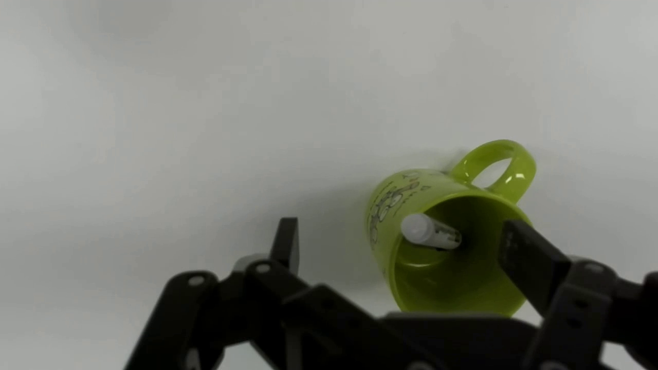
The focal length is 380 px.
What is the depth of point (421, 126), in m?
0.288
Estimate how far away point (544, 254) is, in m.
0.128
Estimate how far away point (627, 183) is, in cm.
30.8
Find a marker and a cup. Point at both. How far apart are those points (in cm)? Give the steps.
Marker: pixel (428, 233), depth ~ 17.9 cm
Cup: pixel (453, 280), depth ~ 26.9 cm
Difference in the image plane ~ 6.1 cm
Depth difference = 26.9 - 17.9 = 9.0 cm
Total distance = sqrt(difference in the image plane**2 + depth difference**2) = sqrt(6.1**2 + 9.0**2) = 10.9 cm
